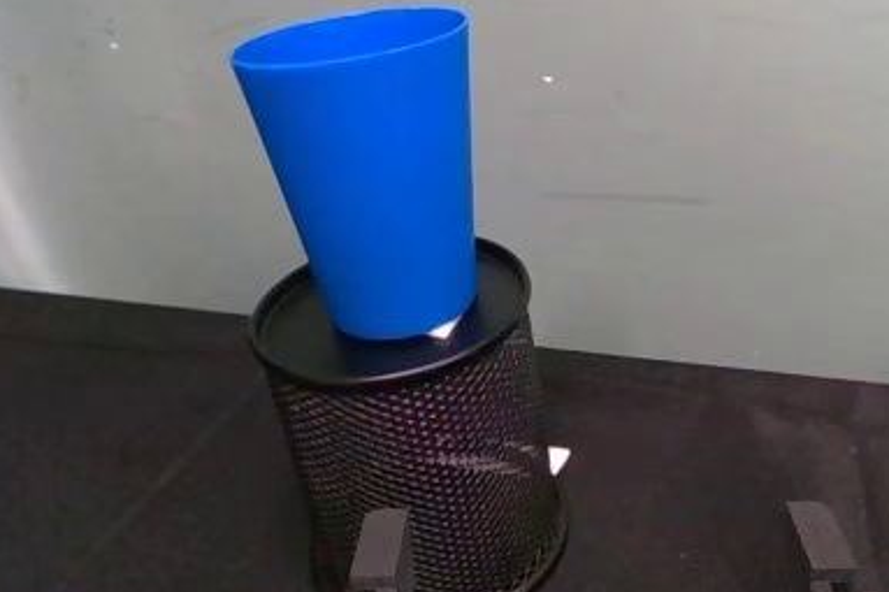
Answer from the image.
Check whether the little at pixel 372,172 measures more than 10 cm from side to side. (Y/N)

N

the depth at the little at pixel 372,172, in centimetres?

22.7

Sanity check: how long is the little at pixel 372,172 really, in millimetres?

96

